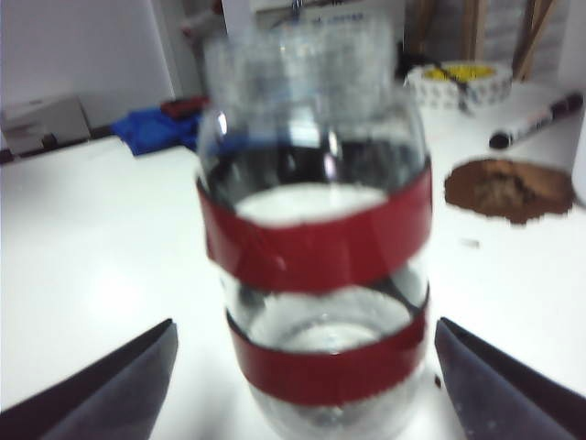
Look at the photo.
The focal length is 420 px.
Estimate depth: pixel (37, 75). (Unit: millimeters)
Roughly 3106 millimeters.
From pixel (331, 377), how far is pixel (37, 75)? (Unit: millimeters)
Roughly 3747 millimeters.
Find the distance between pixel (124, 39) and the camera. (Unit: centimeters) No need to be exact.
Roughly 321 centimeters.
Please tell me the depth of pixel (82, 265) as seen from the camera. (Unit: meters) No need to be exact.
Roughly 0.27 meters.
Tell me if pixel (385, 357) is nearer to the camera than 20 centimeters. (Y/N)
Y.
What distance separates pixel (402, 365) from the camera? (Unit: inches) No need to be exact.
Roughly 4 inches.
